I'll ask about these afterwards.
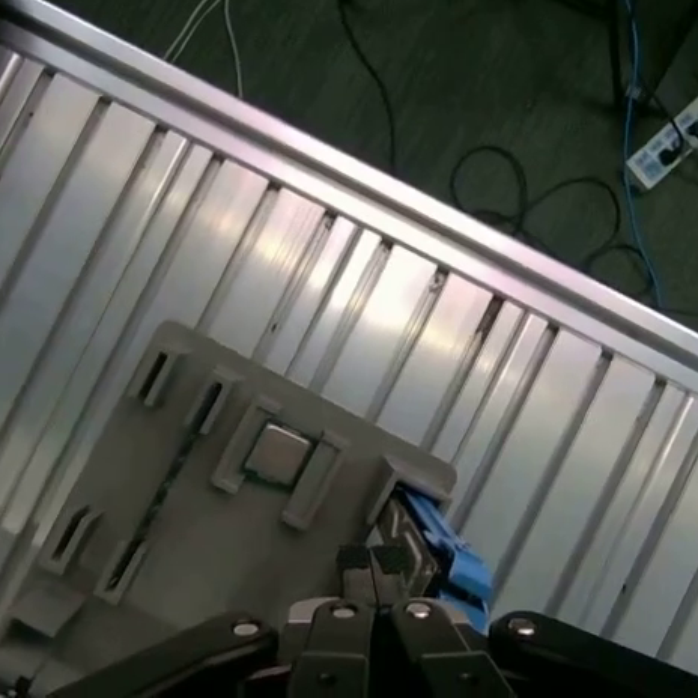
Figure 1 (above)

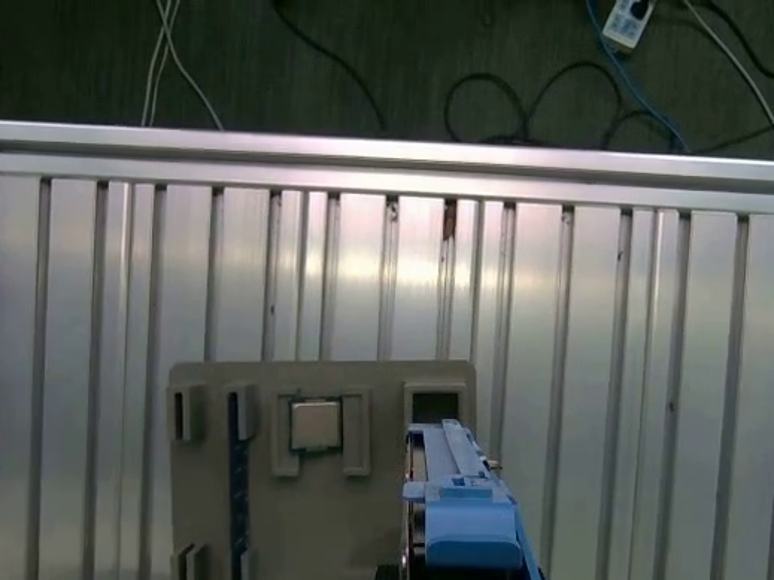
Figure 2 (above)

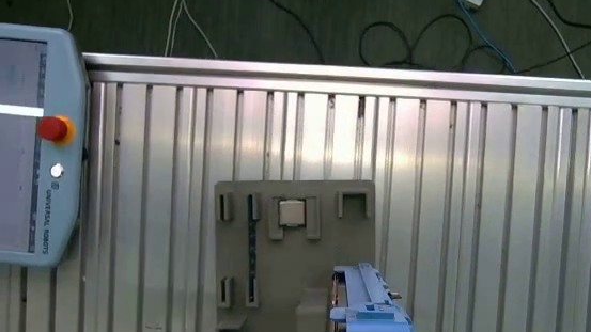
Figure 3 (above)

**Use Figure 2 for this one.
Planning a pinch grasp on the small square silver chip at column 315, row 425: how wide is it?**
32 mm

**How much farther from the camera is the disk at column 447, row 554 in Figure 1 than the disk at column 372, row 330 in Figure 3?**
114 mm

